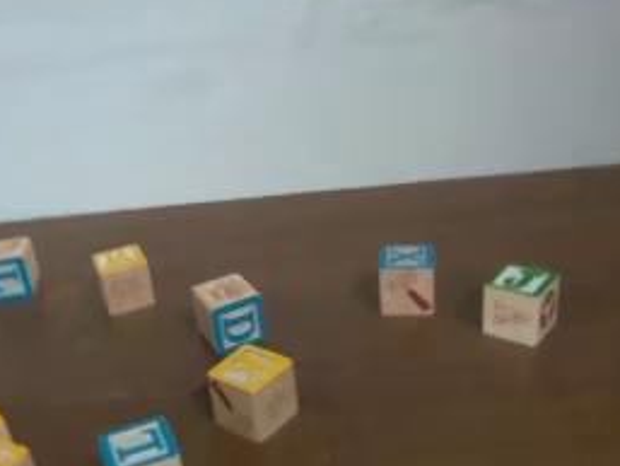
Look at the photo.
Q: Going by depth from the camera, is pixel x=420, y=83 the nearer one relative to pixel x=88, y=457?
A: nope
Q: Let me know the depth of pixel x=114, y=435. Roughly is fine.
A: Looks like 328 mm.
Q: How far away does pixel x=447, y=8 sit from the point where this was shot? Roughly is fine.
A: It's roughly 572 mm from the lens.
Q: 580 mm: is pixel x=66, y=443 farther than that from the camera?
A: nope
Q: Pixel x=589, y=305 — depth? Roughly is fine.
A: About 448 mm.
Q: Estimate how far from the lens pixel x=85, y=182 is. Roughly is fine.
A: It's about 620 mm away.
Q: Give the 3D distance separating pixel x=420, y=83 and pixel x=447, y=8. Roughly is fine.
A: approx 55 mm
